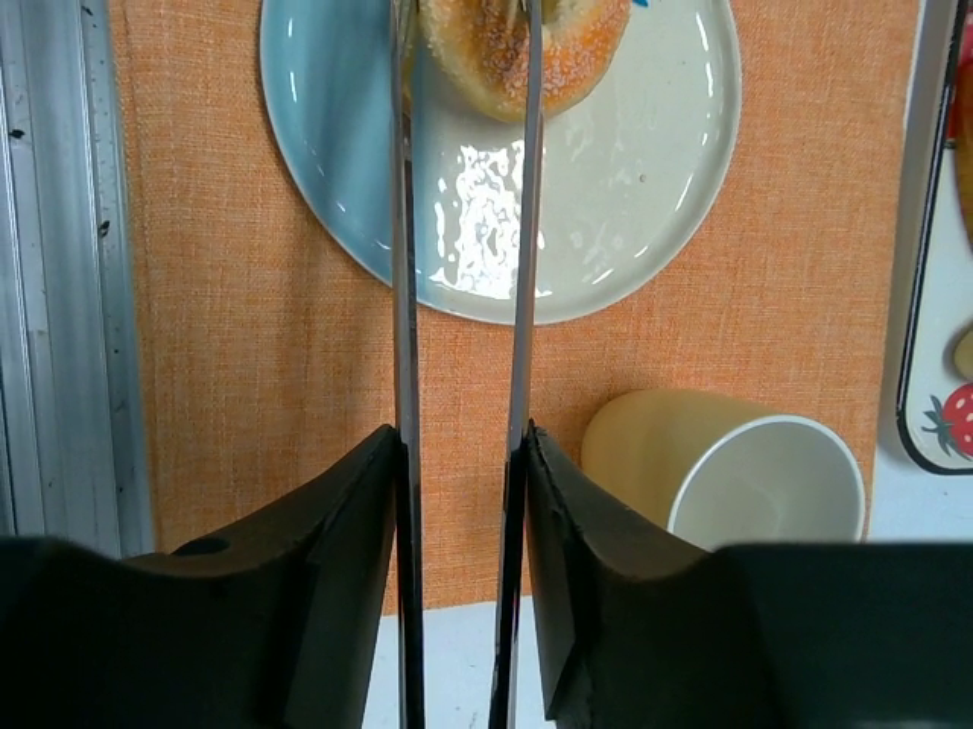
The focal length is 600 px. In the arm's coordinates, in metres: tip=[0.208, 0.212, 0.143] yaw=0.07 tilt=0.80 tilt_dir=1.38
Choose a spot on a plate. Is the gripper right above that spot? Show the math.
Plate: at (646, 198)
Spot straight below the gripper: (403, 379)
Error right in the image: about 0.112 m
Error up in the image: about 0.082 m
Image right, in the arm's axes = (cos(yaw), sin(yaw)) = (cos(0.07), sin(0.07)) = (0.998, 0.070)
Image up, in the arm's axes = (-sin(yaw), cos(yaw)) = (-0.070, 0.998)
Move = error right * image right + error up * image up = 0.112 * (0.998, 0.070) + 0.082 * (-0.070, 0.998) = (0.106, 0.090) m
Goal = tip + move = (0.208, 0.212) + (0.106, 0.090) = (0.314, 0.302) m
Length of the move = sqrt(0.106^2 + 0.090^2) = 0.139 m
Lined up (within 0.02 m)? 0.139 >= 0.02, so no
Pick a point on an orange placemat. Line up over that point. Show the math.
Orange placemat: at (228, 380)
Spot straight below the gripper: (403, 379)
Error right in the image: about -0.073 m
Error up in the image: about 0.001 m
Image right, in the arm's axes = (cos(yaw), sin(yaw)) = (cos(0.07), sin(0.07)) = (0.998, 0.070)
Image up, in the arm's axes = (-sin(yaw), cos(yaw)) = (-0.070, 0.998)
Move = error right * image right + error up * image up = -0.073 * (0.998, 0.070) + 0.001 * (-0.070, 0.998) = (-0.073, -0.004) m
Goal = tip + move = (0.208, 0.212) + (-0.073, -0.004) = (0.135, 0.208) m
Length of the move = sqrt((-0.073)^2 + (-0.004)^2) = 0.073 m
Lined up already (within 0.02 m)? 0.073 >= 0.02, so no
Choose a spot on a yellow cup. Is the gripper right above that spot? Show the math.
Yellow cup: at (730, 471)
Spot straight below the gripper: (403, 379)
Error right in the image: about 0.122 m
Error up in the image: about -0.033 m
Image right, in the arm's axes = (cos(yaw), sin(yaw)) = (cos(0.07), sin(0.07)) = (0.998, 0.070)
Image up, in the arm's axes = (-sin(yaw), cos(yaw)) = (-0.070, 0.998)
Move = error right * image right + error up * image up = 0.122 * (0.998, 0.070) + (-0.033) * (-0.070, 0.998) = (0.124, -0.024) m
Goal = tip + move = (0.208, 0.212) + (0.124, -0.024) = (0.332, 0.188) m
Length of the move = sqrt(0.124^2 + (-0.024)^2) = 0.126 m
Lined up (within 0.02 m)? 0.126 >= 0.02, so no
